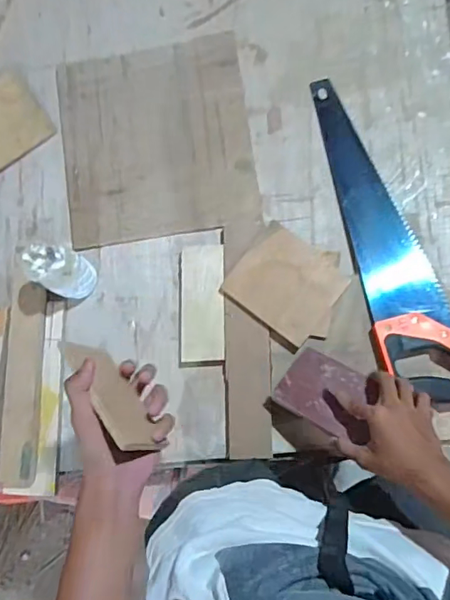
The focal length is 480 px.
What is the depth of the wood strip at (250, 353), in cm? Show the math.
Edge pixels: (248, 219), (246, 458)
Real span: about 34.8 cm
Span in pixels = sqrt((248 - 246)^2 + (458 - 219)^2) = 239 px
Depth = focal length * real span / span in pixels = 480 * 34.8 / 239 = 69.9 cm
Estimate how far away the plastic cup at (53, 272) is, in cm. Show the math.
Edge pixels: (21, 250), (93, 292)
Real span: about 11.9 cm
Span in pixels = sqrt((93 - 21)^2 + (292 - 250)^2) = 83 px
Depth = focal length * real span / span in pixels = 480 * 11.9 / 83 = 68.8 cm
